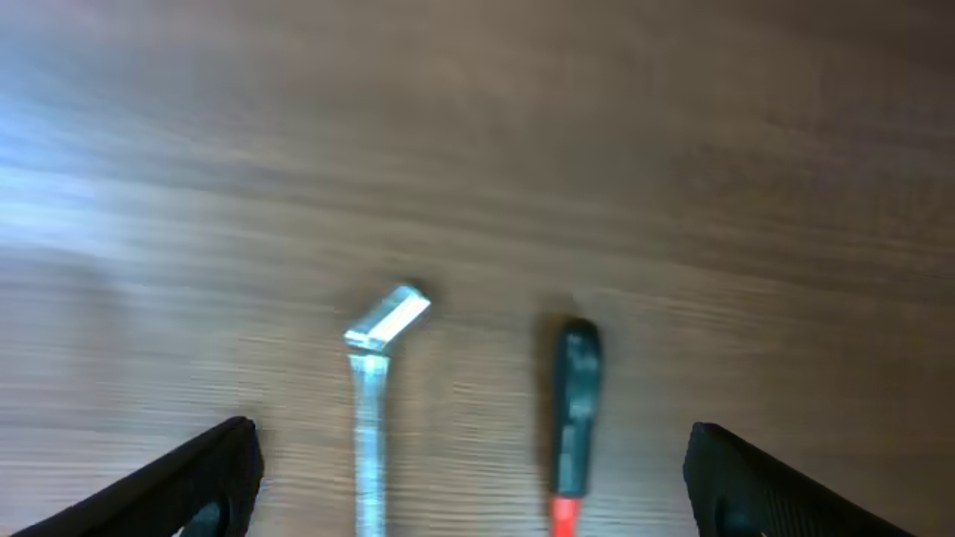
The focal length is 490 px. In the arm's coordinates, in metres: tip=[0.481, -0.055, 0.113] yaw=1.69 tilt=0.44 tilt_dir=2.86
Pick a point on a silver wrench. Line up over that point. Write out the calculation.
Silver wrench: pixel (367, 433)
Going straight down, the gripper lands at: (425, 339)
Gap right in the picture ≈ -0.026 m
Gap up in the picture ≈ -0.040 m
Picture right, in the arm's axes = (cos(yaw), sin(yaw)) = (cos(1.69), sin(1.69)) = (-0.119, 0.993)
Picture up, in the arm's axes = (-sin(yaw), cos(yaw)) = (-0.993, -0.119)
Move = gap right × picture right + gap up × picture up = -0.026 × (-0.119, 0.993) + (-0.040) × (-0.993, -0.119) = (0.043, -0.021) m
New position = tip + move = (0.481, -0.055) + (0.043, -0.021) = (0.524, -0.076) m
Distance to move = √(0.043² + (-0.021)²) = 0.048 m
Lined up to begin with (within 0.02 m)? 0.048 ≥ 0.02, so no
